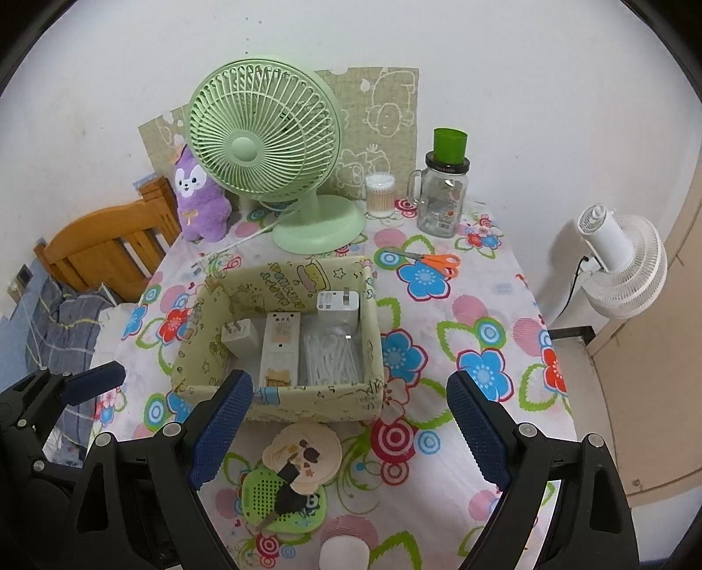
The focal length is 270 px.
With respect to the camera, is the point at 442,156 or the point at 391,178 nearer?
the point at 442,156

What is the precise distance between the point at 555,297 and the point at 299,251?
91.3 centimetres

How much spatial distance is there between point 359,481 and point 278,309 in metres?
0.229

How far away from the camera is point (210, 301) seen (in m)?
0.291

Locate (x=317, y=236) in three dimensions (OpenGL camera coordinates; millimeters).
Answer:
(-54, 108, -452)

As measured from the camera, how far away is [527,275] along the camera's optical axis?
0.713 metres

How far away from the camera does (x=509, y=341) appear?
1.030 feet

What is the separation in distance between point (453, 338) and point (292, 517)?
283mm

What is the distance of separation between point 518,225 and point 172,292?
0.799m

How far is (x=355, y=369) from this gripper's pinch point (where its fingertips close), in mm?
167

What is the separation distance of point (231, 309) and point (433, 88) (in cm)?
50.2

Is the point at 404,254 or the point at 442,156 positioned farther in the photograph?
the point at 404,254

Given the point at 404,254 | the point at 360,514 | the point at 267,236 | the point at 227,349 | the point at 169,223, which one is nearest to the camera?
the point at 360,514

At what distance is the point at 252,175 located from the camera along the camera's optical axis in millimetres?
300

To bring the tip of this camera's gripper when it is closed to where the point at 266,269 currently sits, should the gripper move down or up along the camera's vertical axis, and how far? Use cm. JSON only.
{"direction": "up", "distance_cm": 7.1}

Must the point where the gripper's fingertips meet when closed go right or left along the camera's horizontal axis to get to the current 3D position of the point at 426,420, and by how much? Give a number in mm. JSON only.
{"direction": "right", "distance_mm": 83}

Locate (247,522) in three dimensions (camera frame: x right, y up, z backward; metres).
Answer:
(-0.109, -0.238, -0.200)

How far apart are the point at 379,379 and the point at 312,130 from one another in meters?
0.261

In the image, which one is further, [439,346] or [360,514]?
[439,346]

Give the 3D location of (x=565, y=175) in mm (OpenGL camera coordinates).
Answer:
(522, 301, -443)

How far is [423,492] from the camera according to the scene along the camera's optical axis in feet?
0.707

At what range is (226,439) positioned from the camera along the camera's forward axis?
0.082m

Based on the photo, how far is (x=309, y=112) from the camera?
23.6 centimetres

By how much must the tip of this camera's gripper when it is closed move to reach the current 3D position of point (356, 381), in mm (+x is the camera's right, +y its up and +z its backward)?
(6, -50, -151)

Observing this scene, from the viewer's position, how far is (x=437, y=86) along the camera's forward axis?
1.164ft

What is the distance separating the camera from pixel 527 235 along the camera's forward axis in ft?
1.966

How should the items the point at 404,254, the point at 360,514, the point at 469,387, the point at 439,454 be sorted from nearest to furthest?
the point at 469,387 → the point at 360,514 → the point at 439,454 → the point at 404,254
